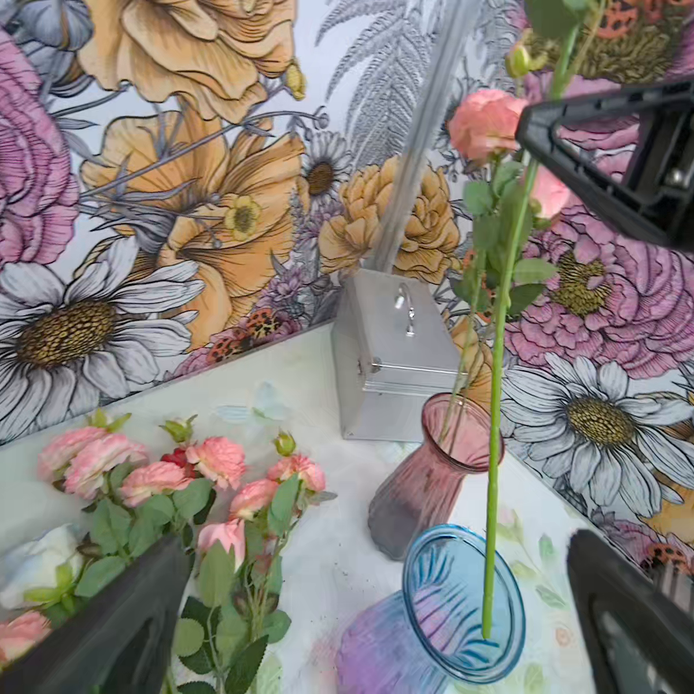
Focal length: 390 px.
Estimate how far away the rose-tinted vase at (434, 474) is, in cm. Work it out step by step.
True size ≈ 22.6 cm
Edges: (389, 556), (474, 403)
Apparent size = √((474 - 389)² + (556 - 403)²) = 175 px
Distance = focal length · true size / apparent size = 390 · 22.6 / 175 = 50.4 cm
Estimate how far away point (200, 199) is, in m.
0.500
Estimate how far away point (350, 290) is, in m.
0.716
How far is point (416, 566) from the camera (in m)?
0.310
